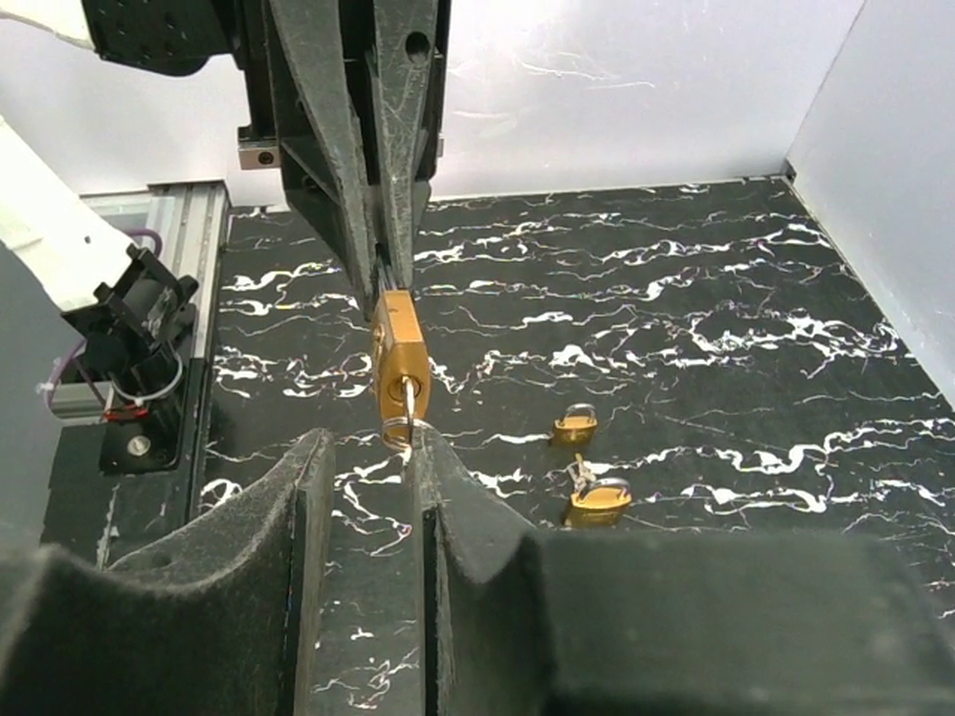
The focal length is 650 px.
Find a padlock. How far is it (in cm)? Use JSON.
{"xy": [599, 506], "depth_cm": 50.4}
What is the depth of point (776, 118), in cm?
81.3
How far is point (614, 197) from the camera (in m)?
0.802
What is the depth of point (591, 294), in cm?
69.9
